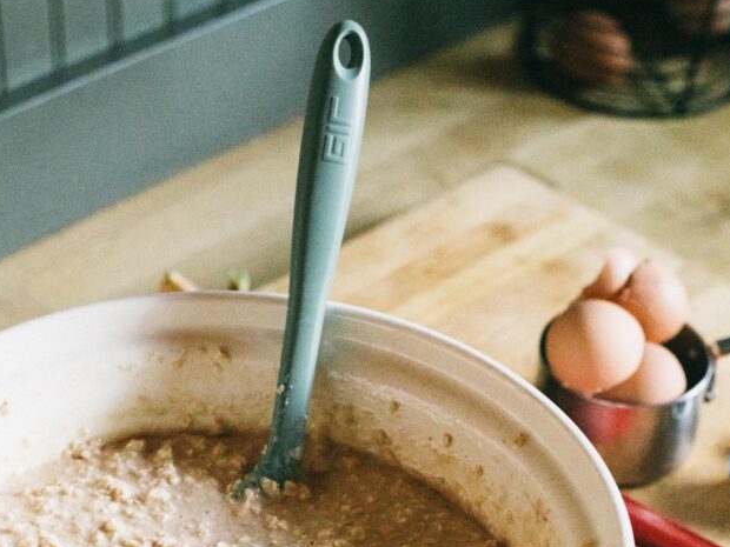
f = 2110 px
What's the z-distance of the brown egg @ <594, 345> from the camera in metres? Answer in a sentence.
I'd estimate 1.046 m.
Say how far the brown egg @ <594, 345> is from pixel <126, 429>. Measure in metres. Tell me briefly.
Around 0.238 m, point to point.
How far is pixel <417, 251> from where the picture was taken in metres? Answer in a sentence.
It's about 1.226 m away.
